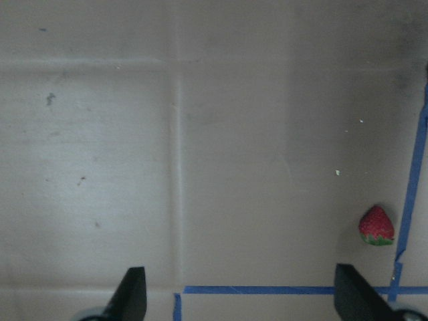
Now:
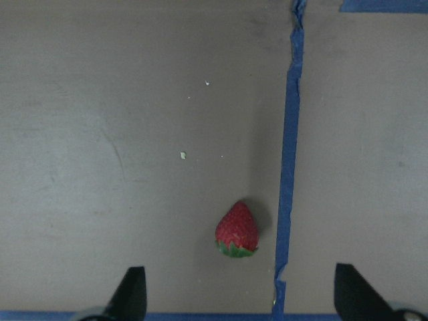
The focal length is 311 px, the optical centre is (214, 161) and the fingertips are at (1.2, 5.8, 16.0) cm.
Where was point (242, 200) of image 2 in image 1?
[377, 204]
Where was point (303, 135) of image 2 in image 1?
[427, 157]
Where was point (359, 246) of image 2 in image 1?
out of view
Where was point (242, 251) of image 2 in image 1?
[387, 241]
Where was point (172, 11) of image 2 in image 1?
[341, 71]
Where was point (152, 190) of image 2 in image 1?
[312, 197]
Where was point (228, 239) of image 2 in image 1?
[376, 232]
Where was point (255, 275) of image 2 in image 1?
[380, 258]
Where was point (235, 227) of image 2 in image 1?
[381, 224]
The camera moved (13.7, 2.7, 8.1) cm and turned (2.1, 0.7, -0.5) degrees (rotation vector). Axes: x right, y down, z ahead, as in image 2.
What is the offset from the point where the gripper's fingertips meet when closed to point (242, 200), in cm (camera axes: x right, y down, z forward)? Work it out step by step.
Match in image 1: (377, 204)
Lens distortion: small
Without the rotation = (377, 204) rotated by (-2.1, -0.7, 0.5) degrees = (373, 217)
Shift in x = 373 - 242 = 131 px
Pixels from centre = 373 - 214 = 159 px
Depth = (focal length · move right - pixels from centre · move ahead) / shift = (311 · 13.7 - 159 · 8.1) / 131 = (4260.7 - 1287.9) / 131 = 2972.8 / 131 = 22.7 cm
Right of the camera = (x - centre x) · depth / focal length = (242 - 214) · 22.7 / 311 = 2.0 cm
Down from the camera = (y - centre y) · depth / focal length = (200 - 161) · 22.7 / 311 = 2.8 cm
Offset = (right, down, depth) - fingertips = (2.0, 2.8, 22.7) - (1.2, 5.8, 16.0) = (0.8, -3.0, 6.7) cm
Between the fingers? no
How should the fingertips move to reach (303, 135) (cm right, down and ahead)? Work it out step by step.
Match in image 1: (427, 157)
Lens distortion: small
Without the rotation = (427, 157) rotated by (-2.1, -0.7, 0.5) degrees = (422, 170)
Shift in x = 422 - 303 = 119 px
Pixels from centre = 422 - 214 = 208 px
Depth = (focal length · move right - pixels from centre · move ahead) / shift = (311 · 13.7 - 208 · 8.1) / 119 = (4260.7 - 1684.8) / 119 = 2575.9 / 119 = 21.6 cm
Right of the camera = (x - centre x) · depth / focal length = (303 - 214) · 21.6 / 311 = 6.2 cm
Down from the camera = (y - centre y) · depth / focal length = (135 - 161) · 21.6 / 311 = -1.8 cm
Offset = (right, down, depth) - fingertips = (6.2, -1.8, 21.6) - (1.2, 5.8, 16.0) = (5.0, -7.6, 5.6) cm
Between the fingers? no
